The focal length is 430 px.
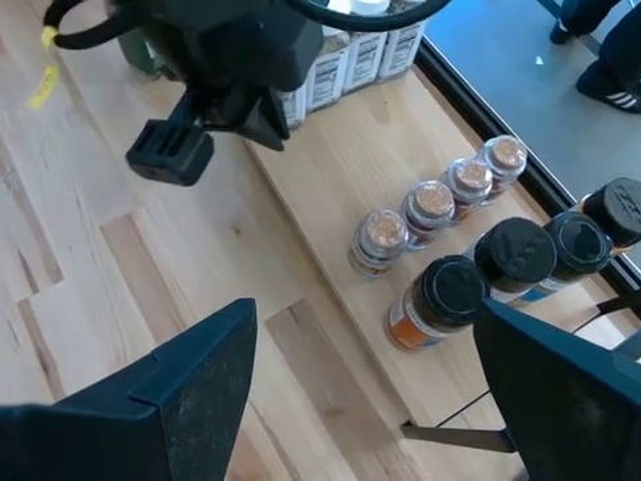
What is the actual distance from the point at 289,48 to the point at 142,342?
274 mm

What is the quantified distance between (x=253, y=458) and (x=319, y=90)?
325mm

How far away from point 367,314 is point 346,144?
16.8 centimetres

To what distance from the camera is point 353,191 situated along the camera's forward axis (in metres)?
0.400

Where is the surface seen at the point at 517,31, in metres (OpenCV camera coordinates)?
(0.796, -0.844, 1.722)

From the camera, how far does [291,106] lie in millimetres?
400

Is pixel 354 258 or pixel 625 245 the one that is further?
pixel 354 258

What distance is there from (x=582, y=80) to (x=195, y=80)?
175.9 centimetres

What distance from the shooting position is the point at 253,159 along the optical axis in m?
0.456

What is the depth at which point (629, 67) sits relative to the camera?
4.562ft

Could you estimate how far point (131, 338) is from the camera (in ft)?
1.227

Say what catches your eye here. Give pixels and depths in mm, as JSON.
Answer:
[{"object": "shelf", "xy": [318, 181], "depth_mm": 402}]

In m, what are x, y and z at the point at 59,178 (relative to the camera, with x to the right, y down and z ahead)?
(-0.258, -0.061, 0.428)

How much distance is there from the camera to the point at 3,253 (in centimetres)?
39.4

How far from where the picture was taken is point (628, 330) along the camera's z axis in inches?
16.24

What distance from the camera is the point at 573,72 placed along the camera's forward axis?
165.6 cm

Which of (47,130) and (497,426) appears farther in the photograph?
(47,130)

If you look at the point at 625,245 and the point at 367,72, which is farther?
the point at 367,72
